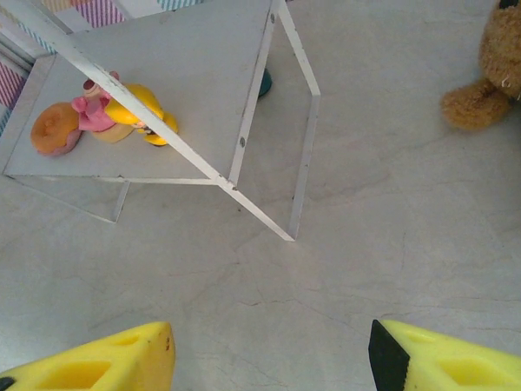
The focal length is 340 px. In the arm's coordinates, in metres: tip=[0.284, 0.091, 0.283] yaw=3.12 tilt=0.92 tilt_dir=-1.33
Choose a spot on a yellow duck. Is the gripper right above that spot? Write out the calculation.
Yellow duck: pixel (118, 113)
Going straight down, the gripper lands at: (364, 354)
Error right in the picture ≈ -0.137 m
Error up in the picture ≈ 0.162 m
Picture right, in the arm's axes = (cos(yaw), sin(yaw)) = (cos(3.12), sin(3.12)) = (-1.000, 0.022)
Picture up, in the arm's axes = (-sin(yaw), cos(yaw)) = (-0.022, -1.000)
Move = error right · picture right + error up · picture up = -0.137 · (-1.000, 0.022) + 0.162 · (-0.022, -1.000) = (0.133, -0.165) m
Target = tip + move = (0.284, 0.091) + (0.133, -0.165) = (0.417, -0.074) m
Length of the move = √(0.133² + (-0.165)²) = 0.212 m
Lined up (within 0.02 m)? 0.212 ≥ 0.02, so no
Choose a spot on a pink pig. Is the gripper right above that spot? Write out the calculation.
Pink pig: pixel (91, 104)
Going straight down, the gripper lands at: (364, 354)
Error right in the picture ≈ -0.189 m
Error up in the picture ≈ 0.201 m
Picture right, in the arm's axes = (cos(yaw), sin(yaw)) = (cos(3.12), sin(3.12)) = (-1.000, 0.022)
Picture up, in the arm's axes = (-sin(yaw), cos(yaw)) = (-0.022, -1.000)
Move = error right · picture right + error up · picture up = -0.189 · (-1.000, 0.022) + 0.201 · (-0.022, -1.000) = (0.185, -0.205) m
Target = tip + move = (0.284, 0.091) + (0.185, -0.205) = (0.469, -0.114) m
Length of the move = √(0.185² + (-0.205)²) = 0.276 m
Lined up (within 0.02 m)? 0.276 ≥ 0.02, so no
